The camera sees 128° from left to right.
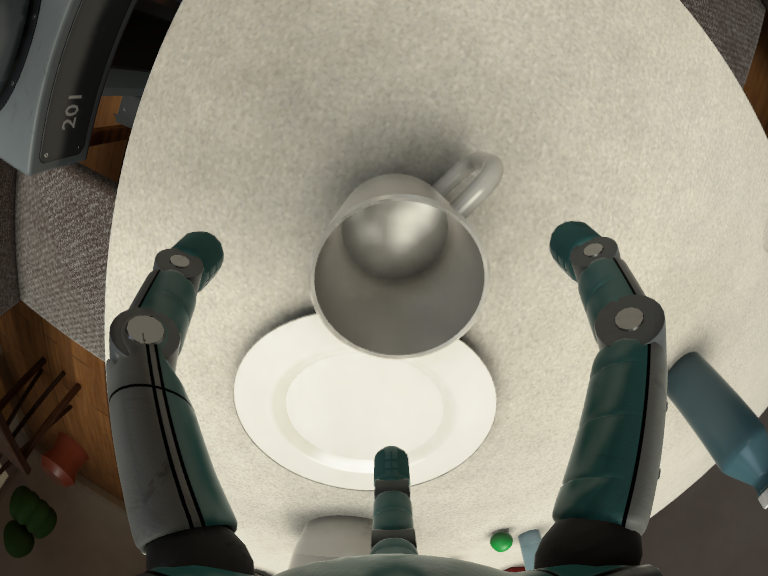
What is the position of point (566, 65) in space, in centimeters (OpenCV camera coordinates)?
(13.2, -16.1, 18.9)

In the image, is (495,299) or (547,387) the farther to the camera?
(547,387)

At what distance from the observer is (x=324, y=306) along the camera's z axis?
175mm

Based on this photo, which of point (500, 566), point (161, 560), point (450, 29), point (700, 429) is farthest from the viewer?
point (500, 566)

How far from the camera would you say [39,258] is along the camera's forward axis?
53.8 cm

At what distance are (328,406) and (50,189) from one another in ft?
2.459

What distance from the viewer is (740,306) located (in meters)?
0.280

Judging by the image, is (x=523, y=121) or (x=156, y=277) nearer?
(x=156, y=277)

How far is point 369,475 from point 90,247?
0.687 m

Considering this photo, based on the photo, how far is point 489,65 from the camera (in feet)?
0.636

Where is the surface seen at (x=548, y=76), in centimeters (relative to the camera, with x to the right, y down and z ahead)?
(11.7, -15.1, 19.4)

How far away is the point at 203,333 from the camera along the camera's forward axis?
29.1cm

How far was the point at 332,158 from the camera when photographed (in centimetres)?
22.5

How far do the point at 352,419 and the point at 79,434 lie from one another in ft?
9.062

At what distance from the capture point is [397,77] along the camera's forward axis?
200 mm

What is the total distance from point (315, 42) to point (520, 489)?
566mm

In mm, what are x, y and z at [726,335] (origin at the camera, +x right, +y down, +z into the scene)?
(466, 65, 300)

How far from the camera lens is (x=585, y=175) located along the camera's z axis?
22.6cm

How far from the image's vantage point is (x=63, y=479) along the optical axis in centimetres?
148.0

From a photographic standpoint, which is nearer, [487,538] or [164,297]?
[164,297]

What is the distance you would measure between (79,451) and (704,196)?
3.372 meters

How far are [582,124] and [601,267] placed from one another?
0.633ft

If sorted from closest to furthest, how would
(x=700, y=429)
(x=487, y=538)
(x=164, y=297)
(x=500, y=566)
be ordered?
1. (x=164, y=297)
2. (x=700, y=429)
3. (x=487, y=538)
4. (x=500, y=566)
